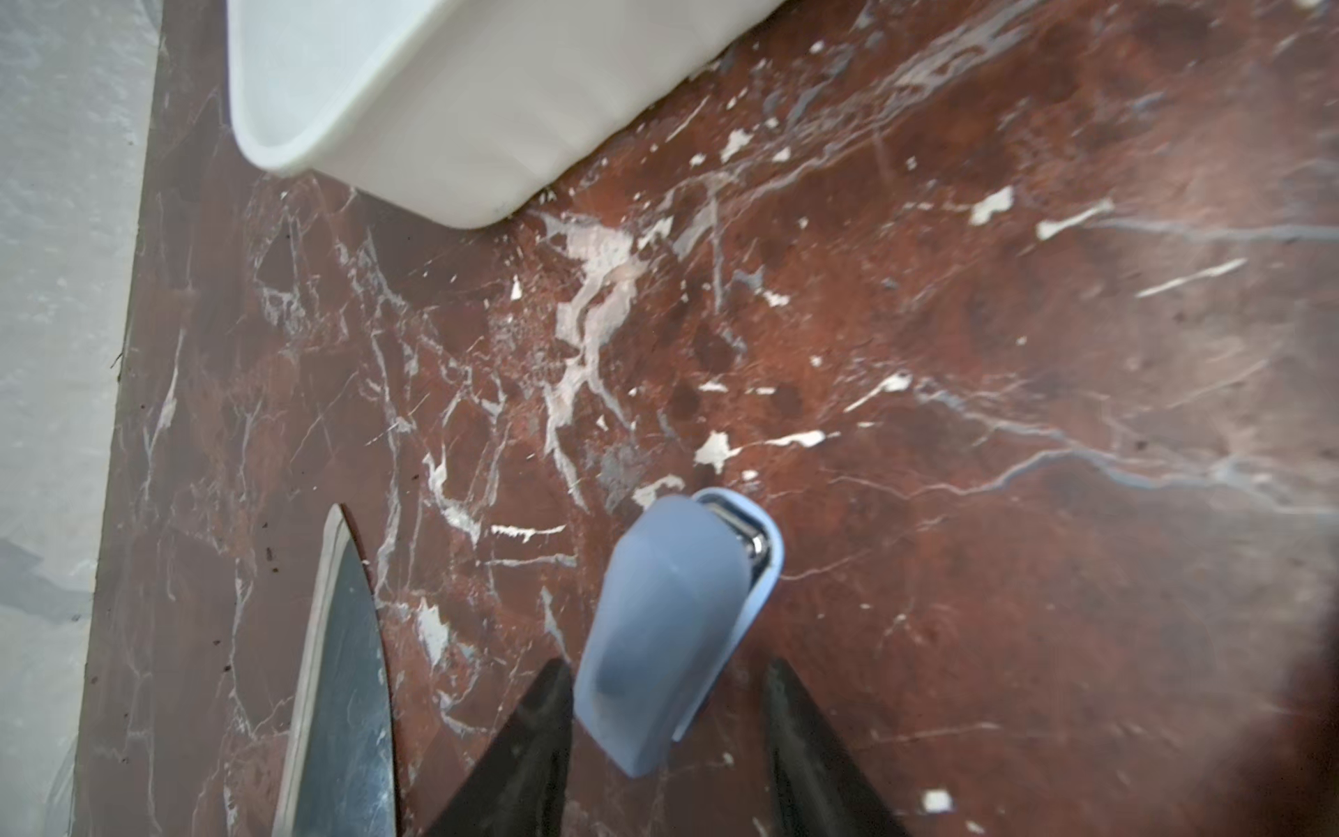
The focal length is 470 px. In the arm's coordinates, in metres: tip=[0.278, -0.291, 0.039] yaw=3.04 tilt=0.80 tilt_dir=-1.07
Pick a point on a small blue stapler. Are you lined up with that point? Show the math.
Small blue stapler: pixel (670, 616)
Where the gripper would land if lowered vertically: (663, 688)
Offset right in the picture: about 0.005 m
Offset up in the picture: about 0.014 m
Picture right, in the arm's axes = (cos(yaw), sin(yaw)) = (cos(3.04), sin(3.04)) = (-0.995, 0.101)
Picture up, in the arm's axes = (-sin(yaw), cos(yaw)) = (-0.101, -0.995)
Move = offset right * picture right + offset up * picture up = 0.005 * (-0.995, 0.101) + 0.014 * (-0.101, -0.995) = (-0.006, -0.013) m
New position = tip + move = (0.278, -0.291) + (-0.006, -0.013) = (0.272, -0.304) m
Length of the move = sqrt((-0.006)^2 + (-0.013)^2) = 0.014 m
Lined up (within 0.02 m)? 0.014 < 0.02, so yes
